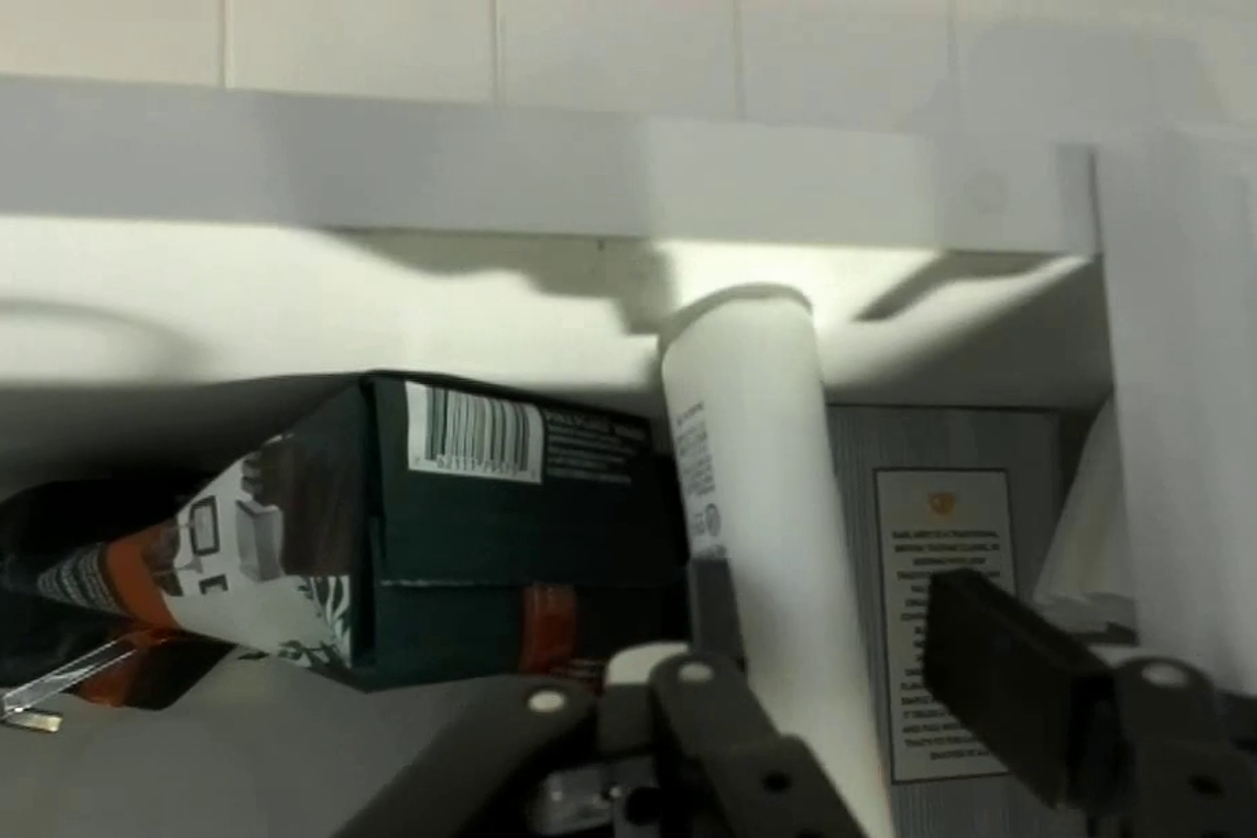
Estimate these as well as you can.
<question>What's the minimum gripper opening that fits around the printed label at pixel x=476, y=435? Give it in centimeters. No need to be exact.</question>
<answer>2</answer>
<question>depth from camera for the printed label at pixel x=476, y=435
Give it in centimeters. No need to be exact.</question>
<answer>22</answer>
<question>Q: distance between the white bottle at pixel x=743, y=391 and the printed label at pixel x=476, y=435? Give it in centimeters. No need to be exact.</question>
<answer>7</answer>
